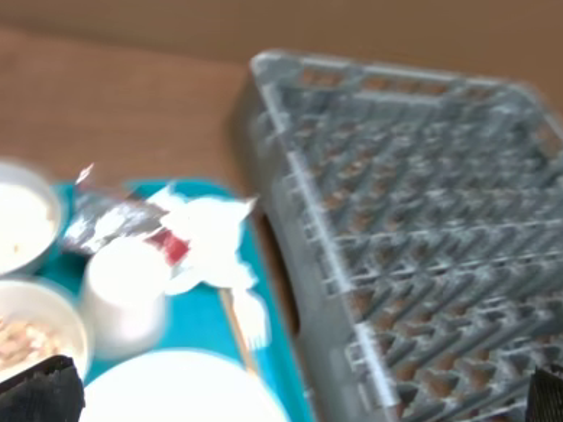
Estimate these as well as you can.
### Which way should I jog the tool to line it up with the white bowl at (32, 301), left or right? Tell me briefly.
To bring the tool in line with the white bowl at (32, 301), nudge it left.

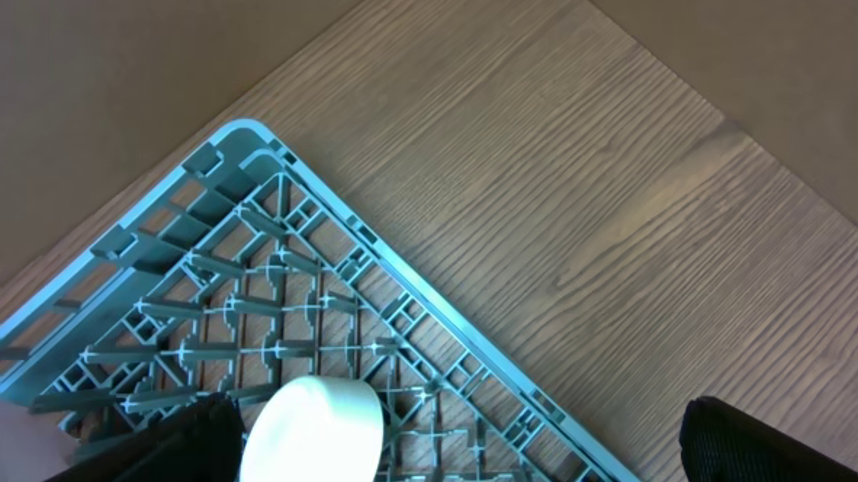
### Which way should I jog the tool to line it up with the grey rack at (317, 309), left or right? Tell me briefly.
To bring the tool in line with the grey rack at (317, 309), nudge it left.

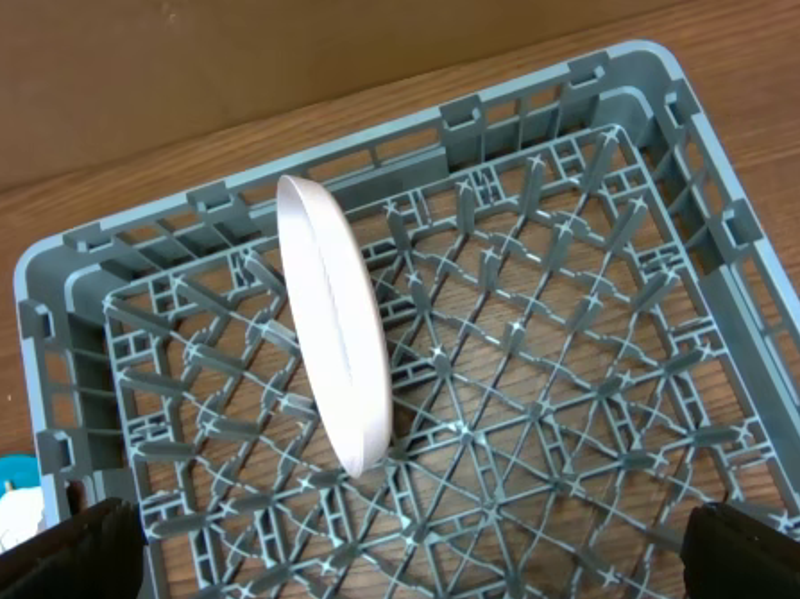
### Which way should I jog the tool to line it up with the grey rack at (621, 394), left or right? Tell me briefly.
To bring the tool in line with the grey rack at (621, 394), nudge it right.

